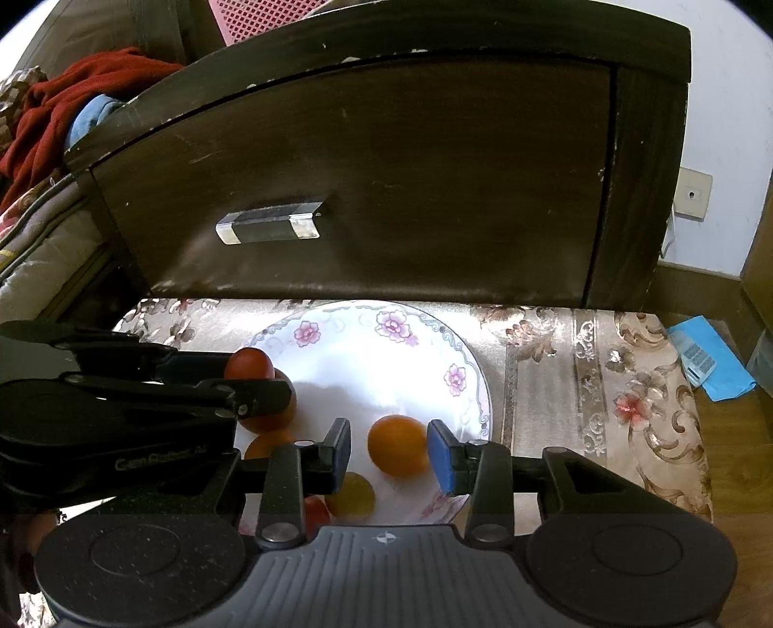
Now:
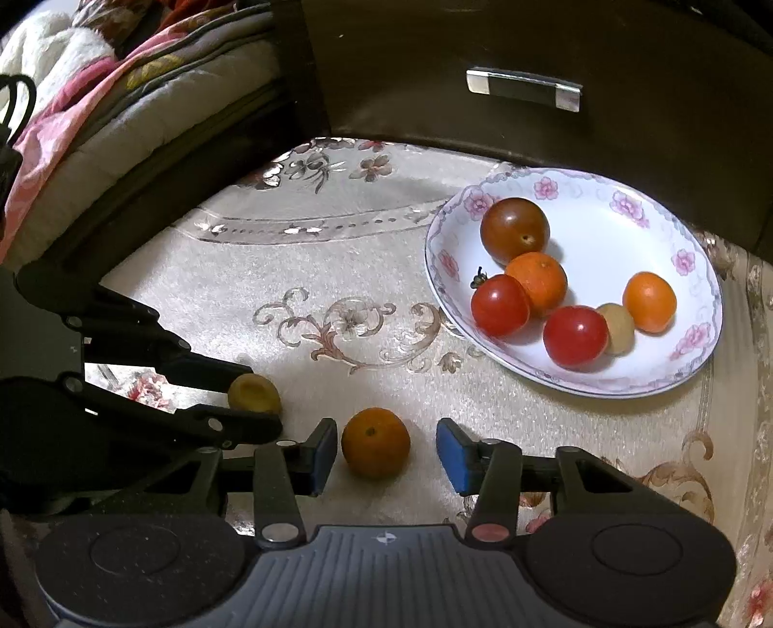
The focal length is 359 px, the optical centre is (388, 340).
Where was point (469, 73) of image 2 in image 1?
[218, 227]
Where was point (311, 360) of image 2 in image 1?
hidden
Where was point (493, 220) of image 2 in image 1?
hidden
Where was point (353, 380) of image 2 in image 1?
hidden
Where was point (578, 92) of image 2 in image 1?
[310, 217]
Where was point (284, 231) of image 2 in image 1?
hidden
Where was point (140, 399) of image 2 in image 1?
hidden
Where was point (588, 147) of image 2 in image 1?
[353, 264]
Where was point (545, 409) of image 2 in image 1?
hidden
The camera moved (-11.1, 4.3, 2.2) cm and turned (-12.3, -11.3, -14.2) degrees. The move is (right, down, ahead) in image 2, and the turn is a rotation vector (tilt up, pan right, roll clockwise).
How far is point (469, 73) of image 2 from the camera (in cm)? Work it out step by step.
Match in image 1: (218, 227)
Lens distortion: too large to triangulate
Depth by eye: about 21.2 cm
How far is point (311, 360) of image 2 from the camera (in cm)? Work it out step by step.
Match in image 1: hidden, so can't triangulate
Depth by eye: about 20.1 cm
